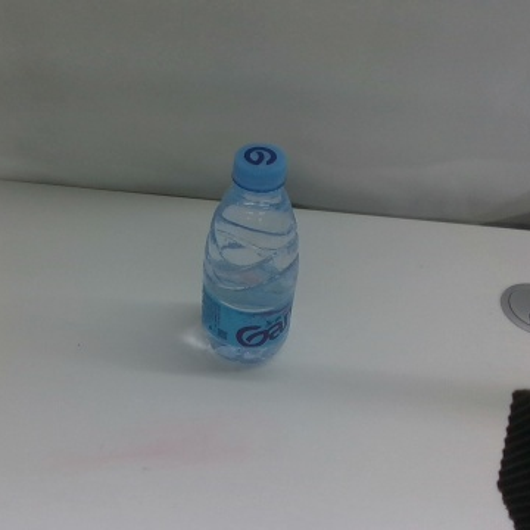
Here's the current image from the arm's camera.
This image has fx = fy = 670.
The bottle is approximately 6.2 centimetres in width.
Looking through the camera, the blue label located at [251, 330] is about 45.9 centimetres away.
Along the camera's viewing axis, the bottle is 42.9 centimetres out.
